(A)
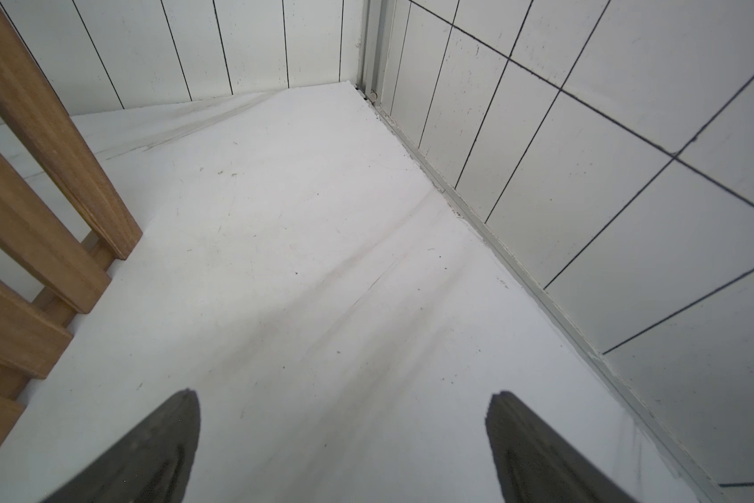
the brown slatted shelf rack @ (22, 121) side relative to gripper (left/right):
Left.
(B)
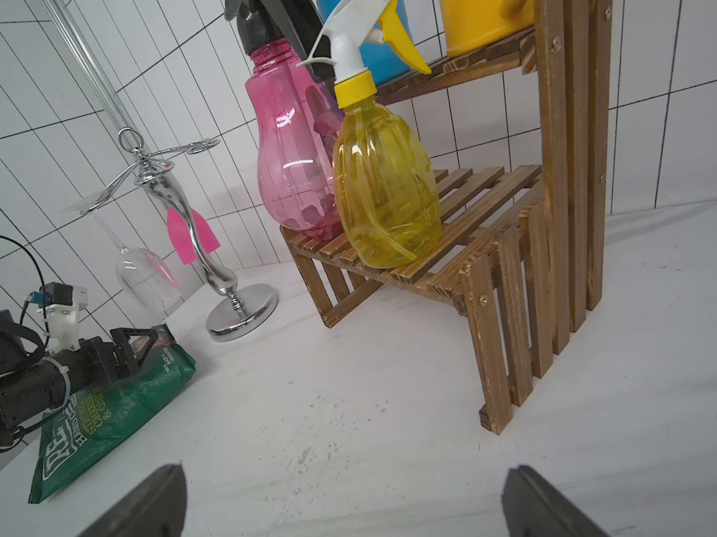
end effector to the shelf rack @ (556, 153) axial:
0.20 m.
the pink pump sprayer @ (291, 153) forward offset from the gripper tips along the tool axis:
0.32 m.
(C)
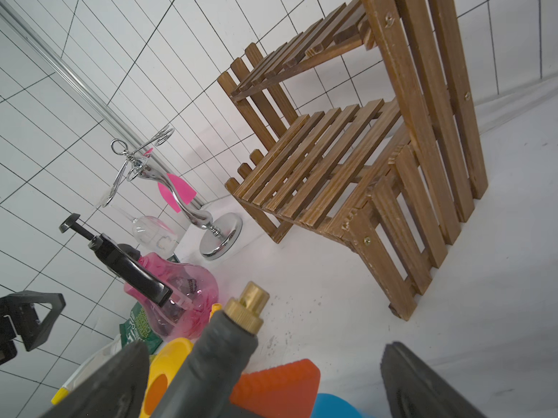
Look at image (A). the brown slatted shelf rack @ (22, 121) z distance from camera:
0.14 m.
